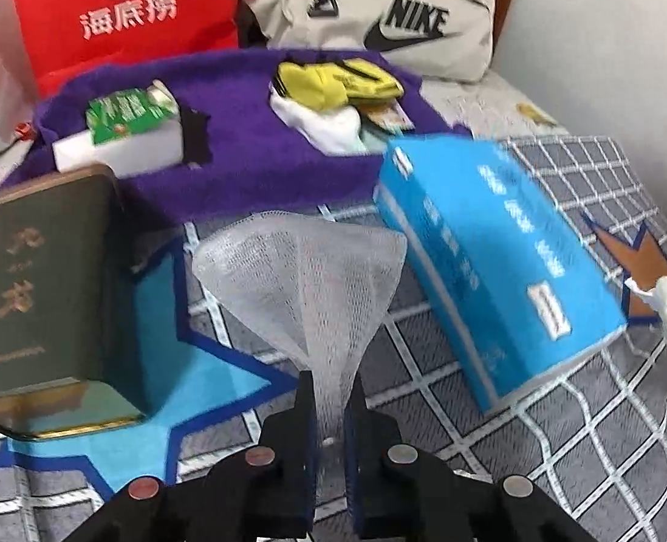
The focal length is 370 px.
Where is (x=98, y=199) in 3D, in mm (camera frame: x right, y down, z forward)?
(-111, -35, 150)

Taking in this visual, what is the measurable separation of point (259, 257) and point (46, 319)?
3.37 inches

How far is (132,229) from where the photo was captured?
0.199m

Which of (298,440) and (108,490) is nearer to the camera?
(298,440)

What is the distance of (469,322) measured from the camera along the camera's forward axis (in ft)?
0.566

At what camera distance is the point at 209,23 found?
307 millimetres

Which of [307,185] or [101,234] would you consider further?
[307,185]

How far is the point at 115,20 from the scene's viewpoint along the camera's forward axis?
25.5cm

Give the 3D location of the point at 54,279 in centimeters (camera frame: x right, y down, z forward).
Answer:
(-11.0, 0.2, 11.8)

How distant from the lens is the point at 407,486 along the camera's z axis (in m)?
0.068

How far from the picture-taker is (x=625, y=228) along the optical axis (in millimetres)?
305

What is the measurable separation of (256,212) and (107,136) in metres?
0.112

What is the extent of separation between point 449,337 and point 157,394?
6.03 inches

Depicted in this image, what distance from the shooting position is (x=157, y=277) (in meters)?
0.195

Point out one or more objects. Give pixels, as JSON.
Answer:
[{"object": "white mesh bag", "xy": [303, 279]}]

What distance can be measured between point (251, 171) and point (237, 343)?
0.097 m

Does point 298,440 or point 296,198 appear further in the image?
point 296,198

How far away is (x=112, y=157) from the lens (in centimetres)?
19.1
